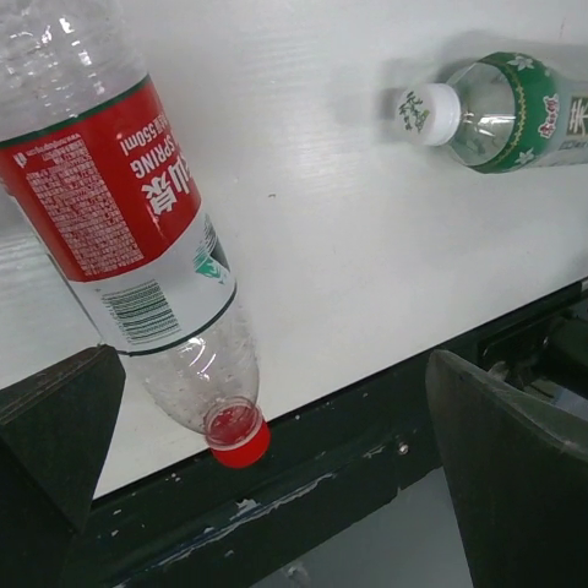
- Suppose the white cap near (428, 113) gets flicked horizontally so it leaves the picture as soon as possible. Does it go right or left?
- right
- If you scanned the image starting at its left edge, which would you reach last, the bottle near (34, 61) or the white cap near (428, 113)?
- the white cap
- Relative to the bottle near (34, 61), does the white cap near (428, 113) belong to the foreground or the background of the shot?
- the background
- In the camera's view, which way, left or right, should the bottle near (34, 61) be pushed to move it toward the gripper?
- right
